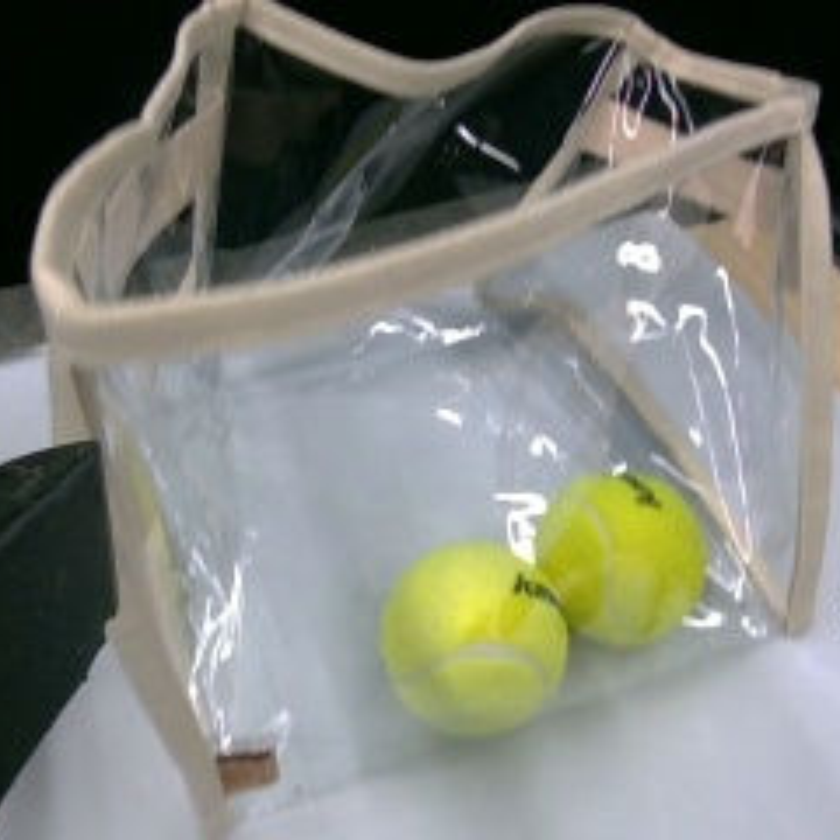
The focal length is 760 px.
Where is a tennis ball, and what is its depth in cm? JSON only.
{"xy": [474, 638], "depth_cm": 25.0}
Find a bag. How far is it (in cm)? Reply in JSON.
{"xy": [435, 285], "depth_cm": 14.4}
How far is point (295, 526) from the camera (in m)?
0.345
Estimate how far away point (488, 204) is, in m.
0.383
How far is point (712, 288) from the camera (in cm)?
44.3
